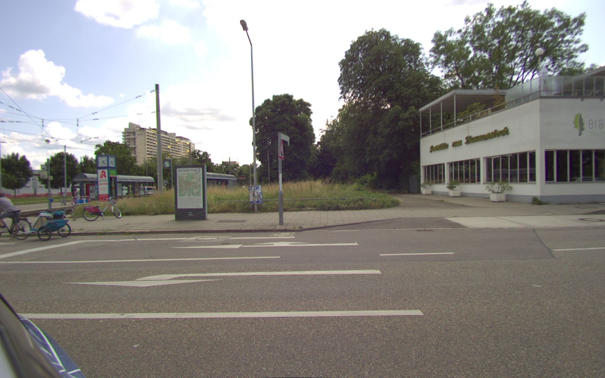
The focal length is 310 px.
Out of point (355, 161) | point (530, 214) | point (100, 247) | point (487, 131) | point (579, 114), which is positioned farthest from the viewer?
point (355, 161)

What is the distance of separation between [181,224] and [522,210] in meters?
14.6

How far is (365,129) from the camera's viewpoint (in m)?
34.7

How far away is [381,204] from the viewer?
1569 cm

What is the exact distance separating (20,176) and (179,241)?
240 feet

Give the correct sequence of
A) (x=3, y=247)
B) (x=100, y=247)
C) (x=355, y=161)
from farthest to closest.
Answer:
(x=355, y=161), (x=3, y=247), (x=100, y=247)

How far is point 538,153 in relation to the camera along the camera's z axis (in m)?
14.9

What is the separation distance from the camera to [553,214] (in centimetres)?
1252

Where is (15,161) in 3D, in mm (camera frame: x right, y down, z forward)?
(-55214, -4979, 61541)

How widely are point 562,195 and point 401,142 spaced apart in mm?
15374

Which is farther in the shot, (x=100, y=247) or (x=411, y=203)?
(x=411, y=203)

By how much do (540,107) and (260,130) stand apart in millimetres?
50508

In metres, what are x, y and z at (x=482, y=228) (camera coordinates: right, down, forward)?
(5.98, 1.28, 10.16)

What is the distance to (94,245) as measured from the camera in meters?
9.42

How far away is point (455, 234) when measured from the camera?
905 cm

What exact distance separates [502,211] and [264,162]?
51.6m

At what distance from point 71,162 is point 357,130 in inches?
2747

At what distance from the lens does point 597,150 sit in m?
18.1

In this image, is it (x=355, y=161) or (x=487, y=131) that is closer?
(x=487, y=131)

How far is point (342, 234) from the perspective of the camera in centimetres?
1017

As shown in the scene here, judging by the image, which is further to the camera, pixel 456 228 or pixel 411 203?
pixel 411 203

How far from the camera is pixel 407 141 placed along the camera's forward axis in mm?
28787

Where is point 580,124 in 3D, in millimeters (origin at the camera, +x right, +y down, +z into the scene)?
(13391, -2907, 14907)
